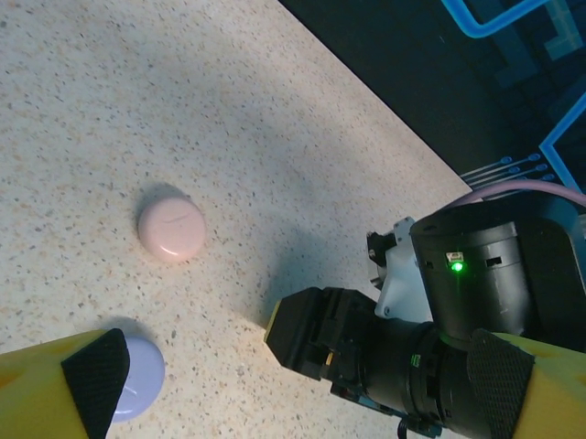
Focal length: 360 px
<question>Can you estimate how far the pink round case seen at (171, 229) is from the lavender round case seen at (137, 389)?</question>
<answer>Around 10.3 centimeters, point to point.</answer>
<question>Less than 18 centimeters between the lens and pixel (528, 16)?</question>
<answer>no</answer>
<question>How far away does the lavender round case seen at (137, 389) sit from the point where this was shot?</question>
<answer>Roughly 21.1 centimeters.</answer>
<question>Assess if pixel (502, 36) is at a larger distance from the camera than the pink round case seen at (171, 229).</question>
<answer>yes</answer>
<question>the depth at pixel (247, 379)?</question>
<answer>Looks like 28.3 centimeters.</answer>
